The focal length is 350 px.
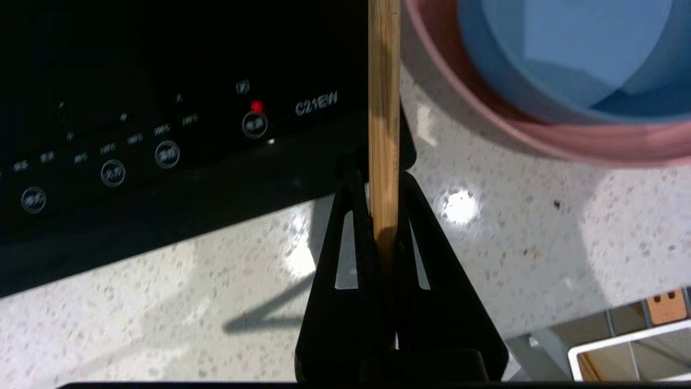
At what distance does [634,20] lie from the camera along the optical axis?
5.77 inches

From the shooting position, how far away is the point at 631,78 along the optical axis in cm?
14.9

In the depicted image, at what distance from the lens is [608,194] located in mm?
169

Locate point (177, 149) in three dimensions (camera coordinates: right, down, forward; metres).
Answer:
(-0.085, -0.025, 0.176)

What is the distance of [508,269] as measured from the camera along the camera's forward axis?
17.4cm

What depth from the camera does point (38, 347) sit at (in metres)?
0.198

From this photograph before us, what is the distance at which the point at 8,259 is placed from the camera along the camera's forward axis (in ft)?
0.622

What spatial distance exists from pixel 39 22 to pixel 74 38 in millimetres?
20

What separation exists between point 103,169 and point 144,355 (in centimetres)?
10.2

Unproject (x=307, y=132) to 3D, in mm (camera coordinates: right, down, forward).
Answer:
(-19, -33, 171)

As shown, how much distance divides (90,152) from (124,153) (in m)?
0.019

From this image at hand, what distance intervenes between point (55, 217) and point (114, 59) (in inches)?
3.51

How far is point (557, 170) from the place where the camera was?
0.555ft

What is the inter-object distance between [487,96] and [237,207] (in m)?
0.128

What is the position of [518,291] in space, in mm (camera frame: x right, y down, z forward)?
(86, 46, 175)

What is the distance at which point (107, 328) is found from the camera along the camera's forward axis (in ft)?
0.630

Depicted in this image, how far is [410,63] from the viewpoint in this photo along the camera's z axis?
0.555 ft

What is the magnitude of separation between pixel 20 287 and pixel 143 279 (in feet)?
0.231
